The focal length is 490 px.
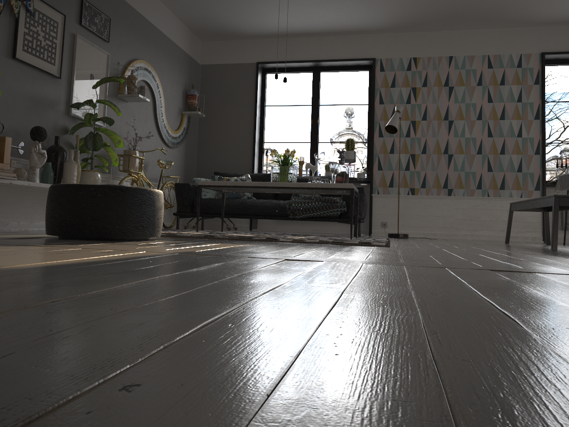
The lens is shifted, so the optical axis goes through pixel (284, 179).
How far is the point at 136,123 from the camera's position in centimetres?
597

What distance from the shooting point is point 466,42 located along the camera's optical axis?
7077 millimetres

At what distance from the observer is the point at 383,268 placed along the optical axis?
1762mm

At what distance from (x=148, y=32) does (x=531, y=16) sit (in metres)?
5.03

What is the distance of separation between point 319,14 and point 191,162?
9.53ft

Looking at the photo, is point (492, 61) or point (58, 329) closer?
point (58, 329)

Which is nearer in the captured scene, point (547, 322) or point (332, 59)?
point (547, 322)

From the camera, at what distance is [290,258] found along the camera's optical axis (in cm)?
209

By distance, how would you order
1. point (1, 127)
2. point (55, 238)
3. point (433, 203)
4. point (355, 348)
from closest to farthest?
1. point (355, 348)
2. point (55, 238)
3. point (1, 127)
4. point (433, 203)

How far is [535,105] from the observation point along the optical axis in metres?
6.81

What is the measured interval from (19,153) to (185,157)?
363cm

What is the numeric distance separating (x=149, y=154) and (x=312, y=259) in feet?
15.4

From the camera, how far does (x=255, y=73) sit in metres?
7.71

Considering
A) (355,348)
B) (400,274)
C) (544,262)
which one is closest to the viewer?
(355,348)

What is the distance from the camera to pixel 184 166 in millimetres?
7362

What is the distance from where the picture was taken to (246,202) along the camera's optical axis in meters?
5.83

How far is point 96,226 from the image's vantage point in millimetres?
2918

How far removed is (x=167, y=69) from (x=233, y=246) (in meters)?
4.54

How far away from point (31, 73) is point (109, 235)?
210cm

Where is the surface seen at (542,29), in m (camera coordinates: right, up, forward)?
(3.61, 2.10, 6.88)

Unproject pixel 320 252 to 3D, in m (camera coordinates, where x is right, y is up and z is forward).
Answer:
(0.19, -0.39, 2.62)

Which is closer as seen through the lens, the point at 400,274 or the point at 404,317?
the point at 404,317

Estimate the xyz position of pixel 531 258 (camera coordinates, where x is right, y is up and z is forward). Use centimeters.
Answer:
(140, -44, 278)
